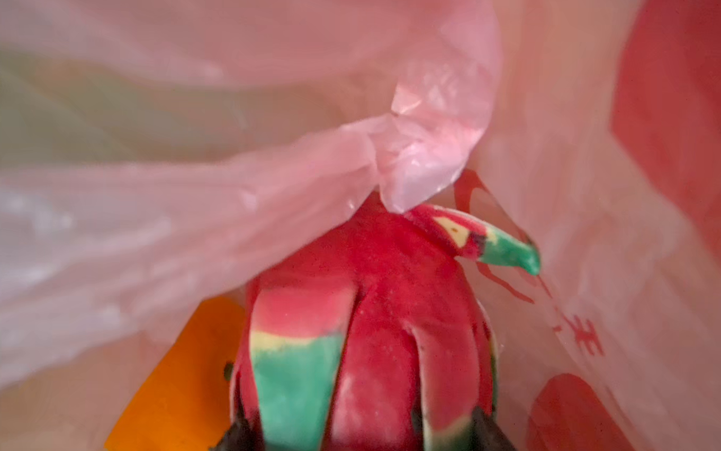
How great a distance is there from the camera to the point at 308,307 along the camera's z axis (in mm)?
76

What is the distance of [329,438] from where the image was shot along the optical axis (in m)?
0.070

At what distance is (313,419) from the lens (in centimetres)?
7.0

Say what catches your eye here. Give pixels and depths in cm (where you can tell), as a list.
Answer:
- pink dragon fruit (383,318): 7.7 cm
- orange (174,395)

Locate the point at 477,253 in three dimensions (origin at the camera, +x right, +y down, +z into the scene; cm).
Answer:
(3.0, 0.7, 9.0)

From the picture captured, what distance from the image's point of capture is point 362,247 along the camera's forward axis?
0.281ft

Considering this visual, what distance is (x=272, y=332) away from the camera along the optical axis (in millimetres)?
75

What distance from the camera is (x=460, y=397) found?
78mm

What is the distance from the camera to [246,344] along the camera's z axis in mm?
78

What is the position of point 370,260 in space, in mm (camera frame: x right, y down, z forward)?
(2, 8, 84)

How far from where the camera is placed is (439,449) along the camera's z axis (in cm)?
7.3
